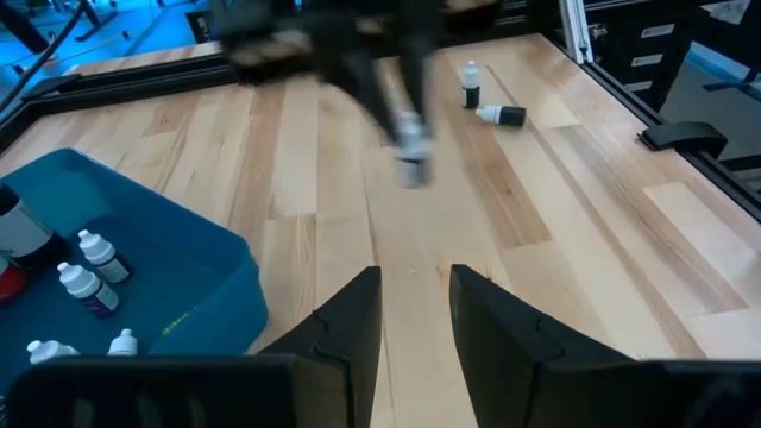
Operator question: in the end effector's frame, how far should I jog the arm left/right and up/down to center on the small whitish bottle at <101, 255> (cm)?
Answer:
left 22.1, down 6.8
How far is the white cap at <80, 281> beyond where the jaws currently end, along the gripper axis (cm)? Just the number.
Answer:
13.2
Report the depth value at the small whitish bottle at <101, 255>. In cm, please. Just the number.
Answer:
28.5
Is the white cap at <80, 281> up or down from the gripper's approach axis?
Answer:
down
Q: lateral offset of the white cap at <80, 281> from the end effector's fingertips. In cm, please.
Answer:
left 21.7
